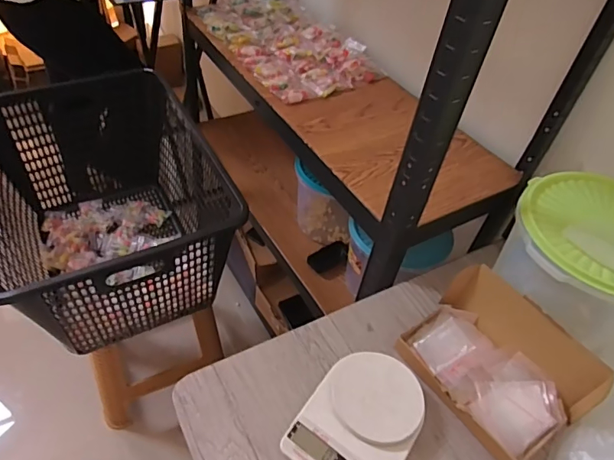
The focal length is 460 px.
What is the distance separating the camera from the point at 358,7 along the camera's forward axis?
42.59 inches

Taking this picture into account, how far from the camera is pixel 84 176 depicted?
5.131 feet

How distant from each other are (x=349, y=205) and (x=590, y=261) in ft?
1.172

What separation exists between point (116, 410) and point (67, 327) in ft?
1.857

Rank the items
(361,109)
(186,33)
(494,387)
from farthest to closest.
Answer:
(186,33)
(361,109)
(494,387)

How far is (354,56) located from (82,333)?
2.711 feet

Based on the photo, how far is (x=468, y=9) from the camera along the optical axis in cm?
47.0

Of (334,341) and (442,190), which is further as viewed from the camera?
(442,190)

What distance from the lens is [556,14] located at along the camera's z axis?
0.768 metres

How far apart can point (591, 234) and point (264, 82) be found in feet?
2.213

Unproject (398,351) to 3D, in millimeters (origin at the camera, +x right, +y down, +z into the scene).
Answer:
(128, 170, 650)

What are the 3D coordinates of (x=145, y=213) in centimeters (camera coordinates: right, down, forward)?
(-42.7, -4.3, 118.5)

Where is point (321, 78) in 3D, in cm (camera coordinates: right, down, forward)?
(3.1, -33.3, 100.6)

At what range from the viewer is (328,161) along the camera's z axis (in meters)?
0.818

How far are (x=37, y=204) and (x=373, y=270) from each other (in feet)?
2.863

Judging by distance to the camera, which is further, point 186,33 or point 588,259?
point 186,33

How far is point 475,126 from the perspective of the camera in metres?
0.940

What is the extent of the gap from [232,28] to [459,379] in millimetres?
945

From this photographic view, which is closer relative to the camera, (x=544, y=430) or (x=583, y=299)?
(x=544, y=430)

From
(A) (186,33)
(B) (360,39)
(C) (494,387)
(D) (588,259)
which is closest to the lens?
(D) (588,259)

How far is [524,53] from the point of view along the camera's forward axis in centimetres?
82.9

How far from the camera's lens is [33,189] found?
3.593ft

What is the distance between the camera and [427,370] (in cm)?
62.4
